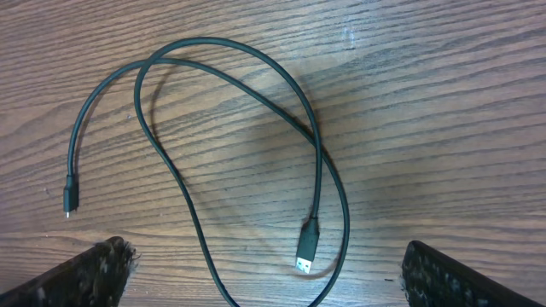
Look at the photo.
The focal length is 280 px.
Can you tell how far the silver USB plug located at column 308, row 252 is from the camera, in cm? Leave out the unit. 21.5
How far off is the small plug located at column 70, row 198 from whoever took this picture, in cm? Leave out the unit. 24.5
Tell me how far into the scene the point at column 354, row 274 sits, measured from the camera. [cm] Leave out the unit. 21.8
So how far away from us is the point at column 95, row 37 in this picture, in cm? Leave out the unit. 21.5
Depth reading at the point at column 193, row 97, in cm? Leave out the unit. 21.1
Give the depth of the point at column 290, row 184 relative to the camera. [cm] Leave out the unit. 21.1
